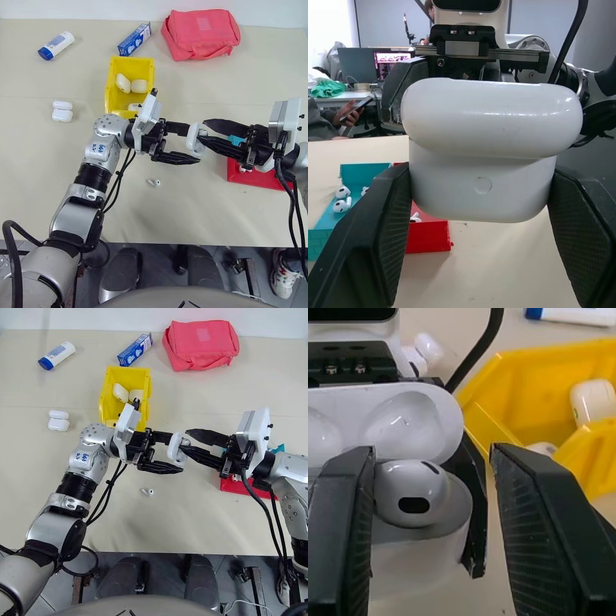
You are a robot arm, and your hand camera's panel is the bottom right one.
### What is the depth value of the white case located at 416,553? [inches] Roughly is fine. Just the number.
4

### How far does the camera sit from the earbud located at 407,486? [inches] Roughly is fine. Just the number.
4

### Tell me the distance from the camera to the surface at 317,502. [inches] Roughly is fine. Just the number.
3

### Compare the surface at 440,517 with the surface at 548,492: which one is closer to the camera?
surface at 548,492

### Guess how far the surface at 435,530 is from the lens. [inches] Roughly is fine. Just the number.
4

### which of the surface at 418,435 and the surface at 607,365 does the camera see from farther away
surface at 607,365

